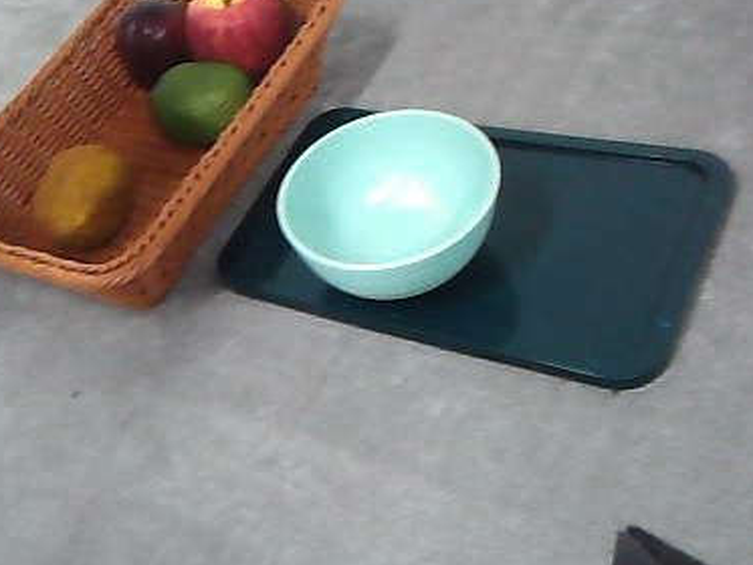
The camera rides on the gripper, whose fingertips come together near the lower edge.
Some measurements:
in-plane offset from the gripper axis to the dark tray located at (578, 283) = Right: 16cm, down: 8cm
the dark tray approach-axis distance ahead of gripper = 36cm
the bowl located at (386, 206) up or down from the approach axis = Down
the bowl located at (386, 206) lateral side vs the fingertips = Right
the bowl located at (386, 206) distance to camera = 54cm
